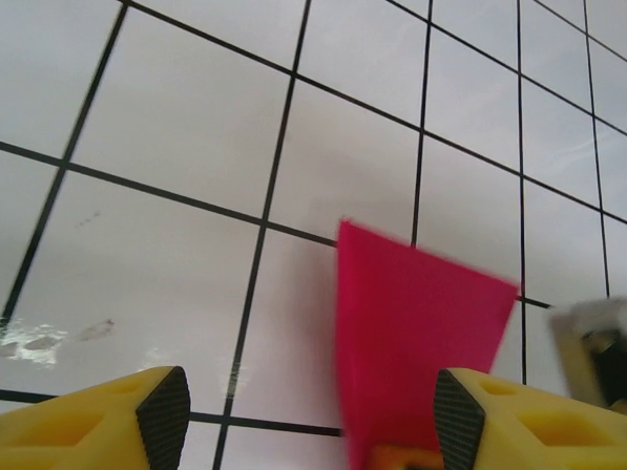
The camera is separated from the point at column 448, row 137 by 0.31 m.
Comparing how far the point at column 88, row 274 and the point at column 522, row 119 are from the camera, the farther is the point at column 522, row 119.
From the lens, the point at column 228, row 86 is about 0.24 m away.
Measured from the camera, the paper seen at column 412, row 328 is 0.20 m away.
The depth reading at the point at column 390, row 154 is 0.28 m.
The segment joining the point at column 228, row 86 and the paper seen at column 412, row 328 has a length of 0.17 m.
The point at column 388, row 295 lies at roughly 0.20 m from the camera.
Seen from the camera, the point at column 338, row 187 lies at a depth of 0.25 m.
